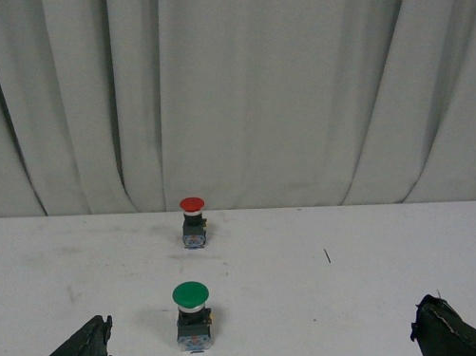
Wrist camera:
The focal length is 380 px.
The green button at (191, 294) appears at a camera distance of 39.5 cm.
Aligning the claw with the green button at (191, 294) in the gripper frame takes 3.5 cm to the left and 18.4 cm down.
